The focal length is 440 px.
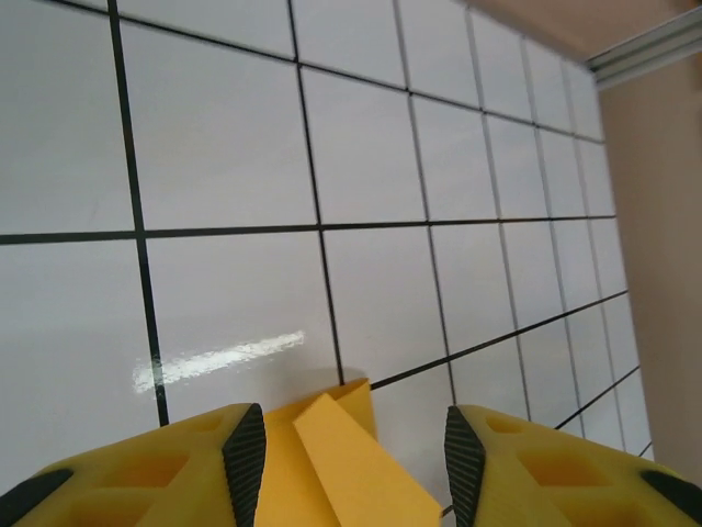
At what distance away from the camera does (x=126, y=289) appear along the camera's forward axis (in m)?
0.18

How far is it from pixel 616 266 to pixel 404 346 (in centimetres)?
41.4

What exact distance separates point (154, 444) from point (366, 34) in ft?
0.99

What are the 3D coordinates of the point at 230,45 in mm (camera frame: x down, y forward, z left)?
(-118, 232, 63)

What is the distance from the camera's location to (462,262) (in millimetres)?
342

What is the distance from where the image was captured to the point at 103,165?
185 millimetres

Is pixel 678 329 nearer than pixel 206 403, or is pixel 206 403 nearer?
pixel 206 403

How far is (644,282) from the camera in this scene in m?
0.63

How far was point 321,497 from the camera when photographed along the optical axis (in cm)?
23.4

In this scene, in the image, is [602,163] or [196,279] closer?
[196,279]

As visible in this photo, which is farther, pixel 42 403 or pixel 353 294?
pixel 353 294

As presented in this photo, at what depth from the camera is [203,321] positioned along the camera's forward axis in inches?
8.07

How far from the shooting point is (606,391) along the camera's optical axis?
49.0 centimetres

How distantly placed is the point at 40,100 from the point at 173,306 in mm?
99

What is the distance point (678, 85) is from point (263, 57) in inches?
24.26

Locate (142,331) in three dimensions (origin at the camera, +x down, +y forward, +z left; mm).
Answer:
(28, 187, 90)

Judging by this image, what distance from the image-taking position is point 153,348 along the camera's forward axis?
0.621 ft
